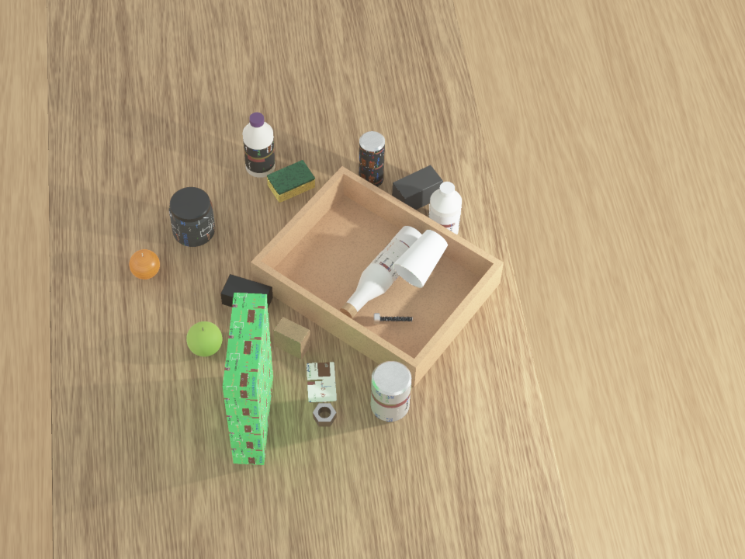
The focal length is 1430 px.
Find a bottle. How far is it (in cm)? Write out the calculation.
Location: (446, 206)
Edge pixels: (430, 205), (460, 208)
Size in the image = √((460 − 430)² + (208 − 205)²) = 30 px
True size ≈ 6.1 cm
Depth = focal length × true size ÷ size in the image = 1430 × 6.1 ÷ 30 = 290.8 cm
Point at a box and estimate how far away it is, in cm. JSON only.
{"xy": [248, 378], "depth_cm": 242.5}
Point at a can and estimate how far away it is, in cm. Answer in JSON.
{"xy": [372, 157], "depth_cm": 292.7}
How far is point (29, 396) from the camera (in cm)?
373.8
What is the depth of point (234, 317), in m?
2.492
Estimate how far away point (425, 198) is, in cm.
297.5
